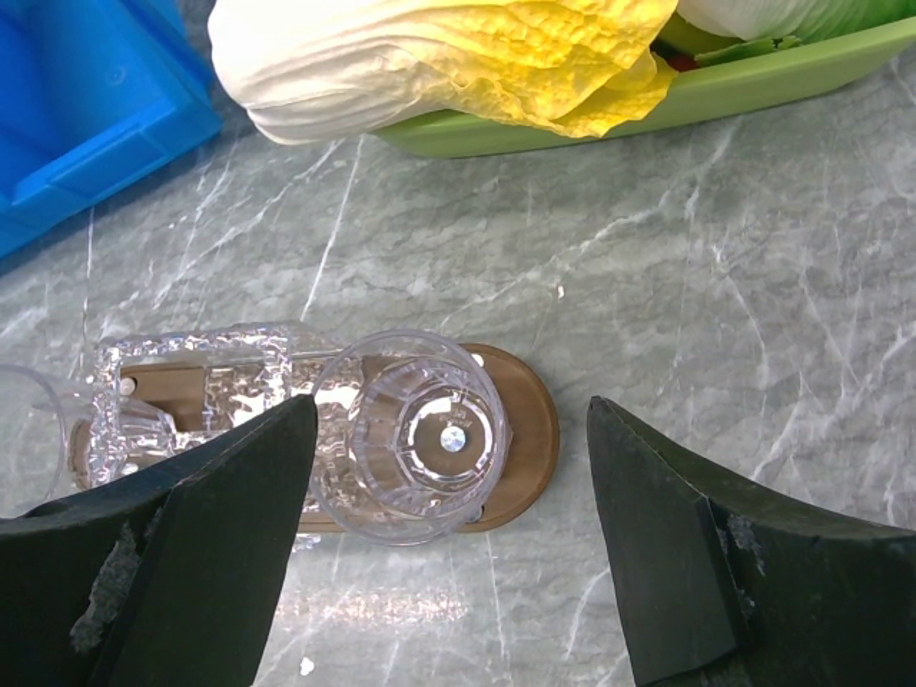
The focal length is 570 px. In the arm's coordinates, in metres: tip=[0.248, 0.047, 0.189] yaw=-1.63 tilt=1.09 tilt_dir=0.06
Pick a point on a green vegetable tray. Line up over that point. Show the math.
Green vegetable tray: pixel (762, 82)
Where the gripper would land: (526, 433)
Offset right in the picture ≈ 0.123 m
Offset up in the picture ≈ 0.167 m
Picture right, in the arm's axes = (cos(yaw), sin(yaw)) = (cos(-1.63), sin(-1.63)) = (-0.059, -0.998)
Picture up, in the arm's axes = (-sin(yaw), cos(yaw)) = (0.998, -0.059)
Move = offset right * picture right + offset up * picture up = 0.123 * (-0.059, -0.998) + 0.167 * (0.998, -0.059) = (0.159, -0.133) m
Target = tip + move = (0.248, 0.047) + (0.159, -0.133) = (0.407, -0.086) m
Length of the move = sqrt(0.159^2 + (-0.133)^2) = 0.207 m
Already lined up (within 0.02 m)? 0.207 >= 0.02, so no
